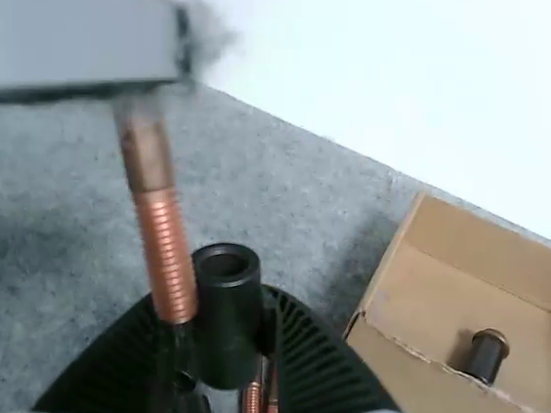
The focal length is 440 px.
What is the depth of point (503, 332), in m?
0.30
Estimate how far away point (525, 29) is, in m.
0.36
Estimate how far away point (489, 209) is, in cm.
44.2
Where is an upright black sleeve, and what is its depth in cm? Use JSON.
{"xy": [224, 298], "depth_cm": 10.6}
